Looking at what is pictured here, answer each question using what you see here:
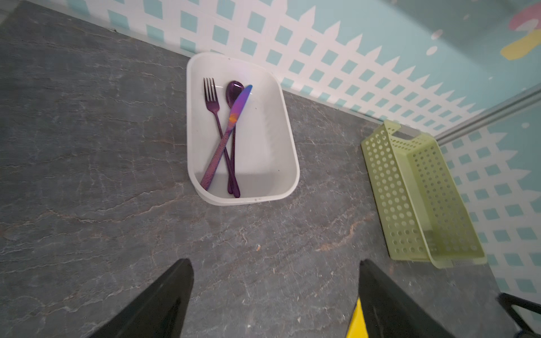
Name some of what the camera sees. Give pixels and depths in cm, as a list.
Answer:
- white tub (281, 131): 34.4 cm
- utensils (227, 140): 32.8 cm

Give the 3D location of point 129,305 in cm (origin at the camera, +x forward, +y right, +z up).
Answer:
(6.4, -4.9, -4.5)

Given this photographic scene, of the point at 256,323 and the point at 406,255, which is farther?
the point at 406,255

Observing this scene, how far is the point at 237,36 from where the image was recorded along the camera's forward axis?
39.2 centimetres

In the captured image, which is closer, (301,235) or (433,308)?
(301,235)

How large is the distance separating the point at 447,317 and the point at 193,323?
51.3 cm

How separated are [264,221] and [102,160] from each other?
243 mm

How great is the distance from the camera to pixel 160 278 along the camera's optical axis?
0.077 metres

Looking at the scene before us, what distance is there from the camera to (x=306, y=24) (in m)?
0.378

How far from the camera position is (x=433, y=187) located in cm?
50.7

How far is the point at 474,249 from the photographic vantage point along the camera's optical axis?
420mm

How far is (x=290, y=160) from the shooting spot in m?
0.321

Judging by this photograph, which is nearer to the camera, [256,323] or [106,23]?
[256,323]

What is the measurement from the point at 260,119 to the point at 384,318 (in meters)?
0.354

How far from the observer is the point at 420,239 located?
13.55 inches

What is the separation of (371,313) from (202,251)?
0.235 meters

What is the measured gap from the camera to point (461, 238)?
0.443m

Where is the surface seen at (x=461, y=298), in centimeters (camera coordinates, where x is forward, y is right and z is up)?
(44.4, 44.2, -29.9)
